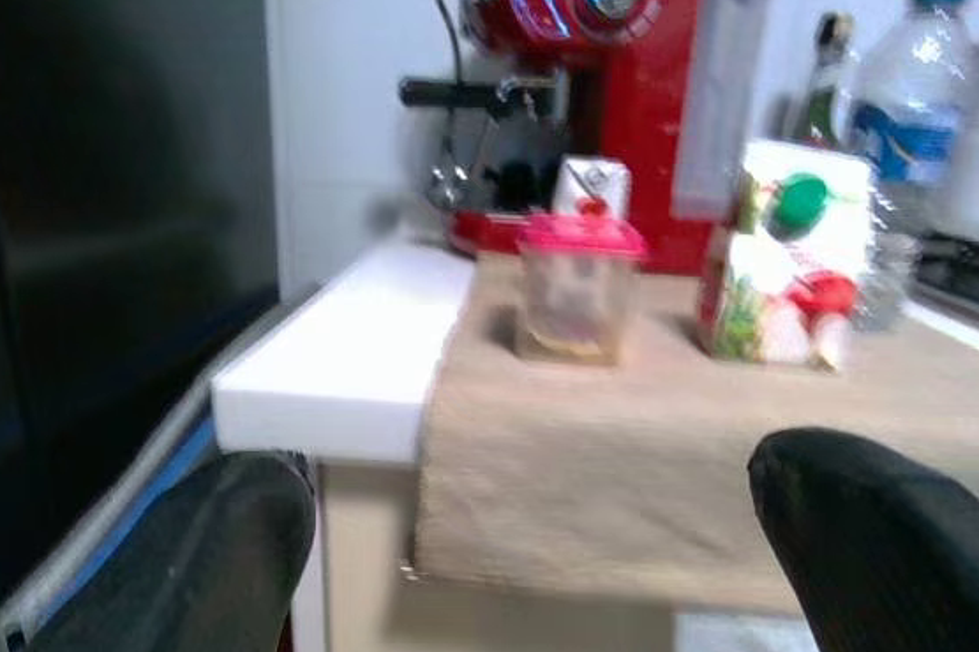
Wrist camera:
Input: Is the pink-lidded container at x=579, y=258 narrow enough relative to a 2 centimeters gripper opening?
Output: no
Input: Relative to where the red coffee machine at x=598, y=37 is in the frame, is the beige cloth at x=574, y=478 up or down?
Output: down
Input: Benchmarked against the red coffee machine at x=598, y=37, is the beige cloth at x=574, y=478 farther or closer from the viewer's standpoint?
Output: closer
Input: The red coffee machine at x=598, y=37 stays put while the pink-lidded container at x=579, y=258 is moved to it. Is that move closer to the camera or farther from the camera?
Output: farther
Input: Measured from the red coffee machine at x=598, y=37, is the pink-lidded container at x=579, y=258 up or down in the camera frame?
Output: down
